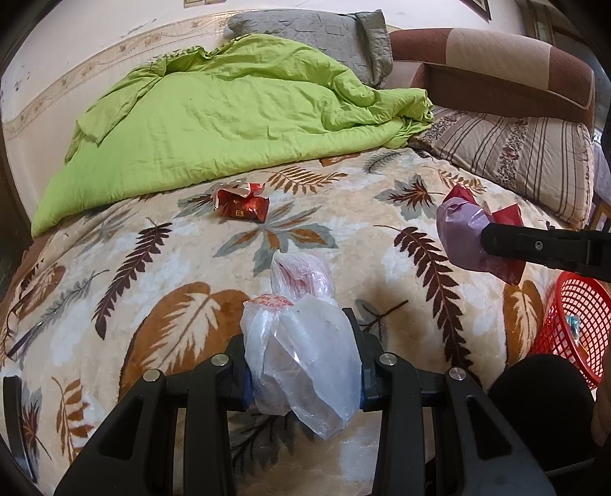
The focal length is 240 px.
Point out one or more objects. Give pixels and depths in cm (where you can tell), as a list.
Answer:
- clear plastic bag (305,355)
- red basket (573,316)
- green quilt (229,110): 51.3 cm

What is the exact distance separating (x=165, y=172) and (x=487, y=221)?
56.5 centimetres

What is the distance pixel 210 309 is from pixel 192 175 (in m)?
0.374

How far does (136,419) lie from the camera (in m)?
0.045

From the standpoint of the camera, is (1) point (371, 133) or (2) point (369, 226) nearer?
(2) point (369, 226)

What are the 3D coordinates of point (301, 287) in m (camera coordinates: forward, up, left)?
(0.119, -0.017, 0.002)

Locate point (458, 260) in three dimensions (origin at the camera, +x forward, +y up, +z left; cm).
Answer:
(13.4, -0.4, -10.4)

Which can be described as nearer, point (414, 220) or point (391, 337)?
point (391, 337)

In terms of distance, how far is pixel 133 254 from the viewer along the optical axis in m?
0.279

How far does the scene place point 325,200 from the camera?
1.248 feet

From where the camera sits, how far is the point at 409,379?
0.065 metres

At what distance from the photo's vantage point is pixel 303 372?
6.1 centimetres

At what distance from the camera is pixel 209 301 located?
222mm

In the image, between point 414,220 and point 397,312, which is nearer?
point 397,312

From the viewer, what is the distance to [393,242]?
28.4cm

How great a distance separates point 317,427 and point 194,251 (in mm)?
279

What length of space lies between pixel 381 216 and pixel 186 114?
53.6 cm

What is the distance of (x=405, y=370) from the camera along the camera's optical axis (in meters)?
0.070
